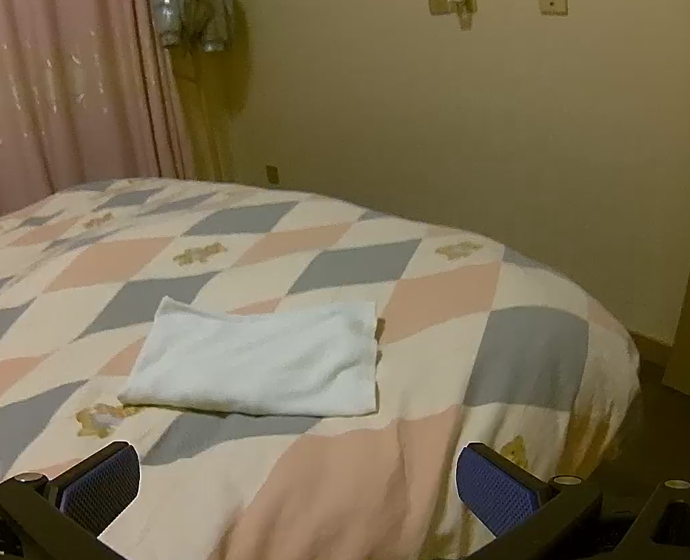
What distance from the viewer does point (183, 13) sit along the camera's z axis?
199.4 cm

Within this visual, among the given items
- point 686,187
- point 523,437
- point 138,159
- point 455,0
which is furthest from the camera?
point 138,159

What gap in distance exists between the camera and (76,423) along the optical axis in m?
0.400

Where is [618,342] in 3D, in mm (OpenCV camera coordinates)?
(329, 66, 533)

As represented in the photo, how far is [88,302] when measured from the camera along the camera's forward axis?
0.634 metres

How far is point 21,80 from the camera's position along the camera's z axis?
172.5 centimetres

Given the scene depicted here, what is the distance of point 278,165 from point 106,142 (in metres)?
0.866

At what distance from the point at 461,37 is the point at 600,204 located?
740 millimetres

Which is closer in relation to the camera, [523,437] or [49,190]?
[523,437]

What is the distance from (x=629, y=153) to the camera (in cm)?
135.4

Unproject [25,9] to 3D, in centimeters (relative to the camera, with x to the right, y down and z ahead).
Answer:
(-134.6, -124.8, 162.9)

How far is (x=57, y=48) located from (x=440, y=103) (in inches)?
66.15

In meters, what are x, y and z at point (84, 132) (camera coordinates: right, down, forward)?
(-1.203, -0.729, 2.056)

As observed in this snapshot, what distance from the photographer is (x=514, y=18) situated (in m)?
1.434

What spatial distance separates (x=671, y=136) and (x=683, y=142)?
0.043 m

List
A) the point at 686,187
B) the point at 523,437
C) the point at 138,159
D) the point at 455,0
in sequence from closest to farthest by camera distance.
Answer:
1. the point at 523,437
2. the point at 686,187
3. the point at 455,0
4. the point at 138,159

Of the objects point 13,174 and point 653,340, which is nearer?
point 653,340

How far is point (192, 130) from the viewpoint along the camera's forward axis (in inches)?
99.19

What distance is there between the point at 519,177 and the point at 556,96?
0.328 m

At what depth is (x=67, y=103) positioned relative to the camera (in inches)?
76.56

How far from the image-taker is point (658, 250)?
1393 millimetres

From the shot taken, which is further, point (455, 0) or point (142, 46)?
point (142, 46)

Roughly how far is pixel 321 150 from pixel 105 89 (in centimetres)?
108.7
